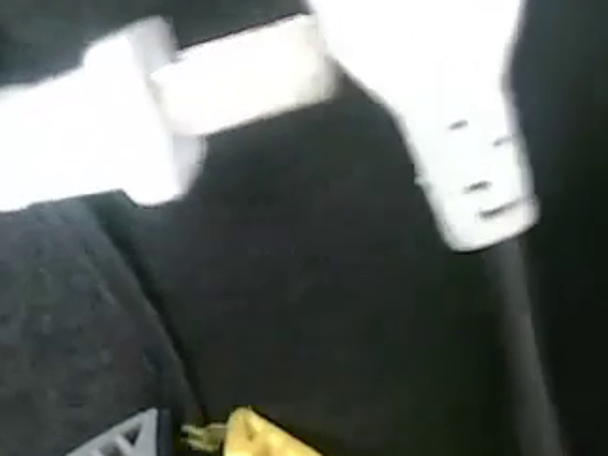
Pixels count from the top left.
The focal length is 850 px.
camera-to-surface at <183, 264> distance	113 mm.
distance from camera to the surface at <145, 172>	93 mm.
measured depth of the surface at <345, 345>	119 mm.
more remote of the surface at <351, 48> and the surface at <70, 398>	The surface at <70, 398>.
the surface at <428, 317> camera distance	118 mm.
